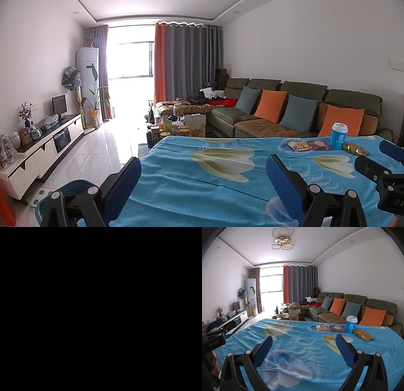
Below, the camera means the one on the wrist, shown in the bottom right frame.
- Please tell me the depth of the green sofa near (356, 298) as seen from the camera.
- Depth: 1.32 m.
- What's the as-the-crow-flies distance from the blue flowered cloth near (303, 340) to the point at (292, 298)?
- Around 3.39 m, point to point.
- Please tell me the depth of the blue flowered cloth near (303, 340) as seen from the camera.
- Estimated at 0.28 m.
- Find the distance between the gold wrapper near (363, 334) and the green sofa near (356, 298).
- It comes to 1.44 m.
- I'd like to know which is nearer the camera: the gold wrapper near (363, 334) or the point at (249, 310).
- The closer one is the gold wrapper near (363, 334).
